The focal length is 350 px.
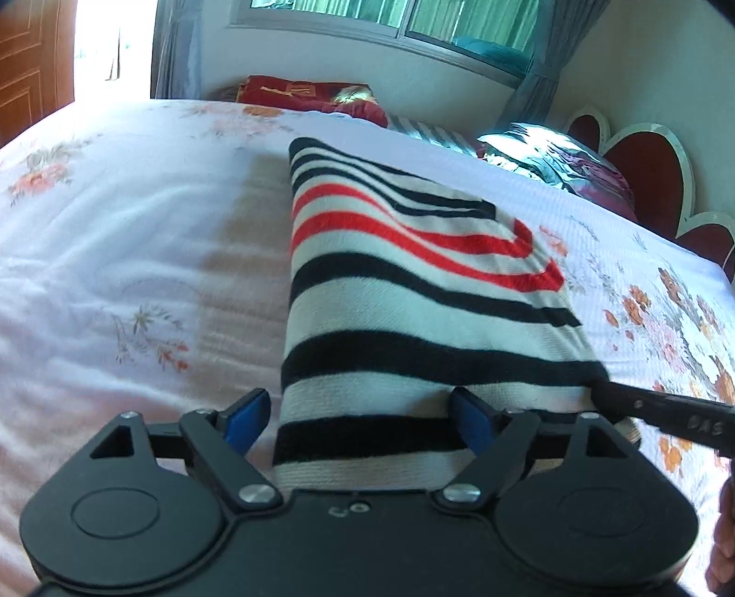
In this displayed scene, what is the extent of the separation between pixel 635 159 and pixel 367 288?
189.4 centimetres

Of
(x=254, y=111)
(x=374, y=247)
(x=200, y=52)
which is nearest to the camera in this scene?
(x=374, y=247)

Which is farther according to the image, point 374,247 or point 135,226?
point 135,226

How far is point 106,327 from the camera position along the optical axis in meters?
0.149

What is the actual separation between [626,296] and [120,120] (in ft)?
2.285

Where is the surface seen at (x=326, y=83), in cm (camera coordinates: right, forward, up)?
(-19.2, 142.7, 103.8)

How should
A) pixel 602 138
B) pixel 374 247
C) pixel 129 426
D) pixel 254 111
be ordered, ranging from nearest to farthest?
pixel 129 426 < pixel 374 247 < pixel 254 111 < pixel 602 138

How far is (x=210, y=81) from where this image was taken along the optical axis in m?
1.342

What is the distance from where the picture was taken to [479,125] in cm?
175.3

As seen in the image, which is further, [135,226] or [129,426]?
[135,226]

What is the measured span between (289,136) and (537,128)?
1.316 m

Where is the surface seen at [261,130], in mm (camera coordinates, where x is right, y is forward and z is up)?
(-130, 378, 209)

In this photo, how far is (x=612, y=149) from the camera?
4.587ft

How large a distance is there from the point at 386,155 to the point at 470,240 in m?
0.244

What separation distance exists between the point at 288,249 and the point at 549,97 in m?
2.091

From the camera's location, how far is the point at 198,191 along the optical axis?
0.257 m

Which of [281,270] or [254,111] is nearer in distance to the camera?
[281,270]

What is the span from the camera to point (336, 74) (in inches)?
58.22

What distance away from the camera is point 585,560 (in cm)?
3.6

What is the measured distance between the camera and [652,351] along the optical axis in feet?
0.966

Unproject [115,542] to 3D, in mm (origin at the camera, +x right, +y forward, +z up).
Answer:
(-43, 35, -41)

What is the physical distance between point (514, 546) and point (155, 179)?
332 millimetres

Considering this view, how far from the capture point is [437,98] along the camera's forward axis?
1.632 metres
